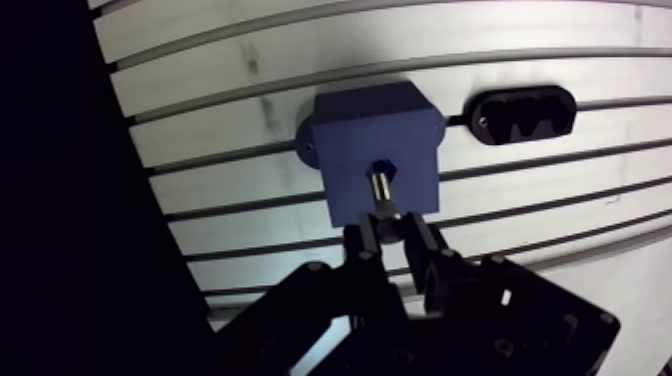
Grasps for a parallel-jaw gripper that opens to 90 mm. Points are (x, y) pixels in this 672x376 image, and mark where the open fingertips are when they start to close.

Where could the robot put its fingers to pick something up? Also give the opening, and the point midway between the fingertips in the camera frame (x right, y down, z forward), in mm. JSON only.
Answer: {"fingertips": [[525, 81], [525, 150]], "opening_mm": 61, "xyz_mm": [168, -62, 279]}

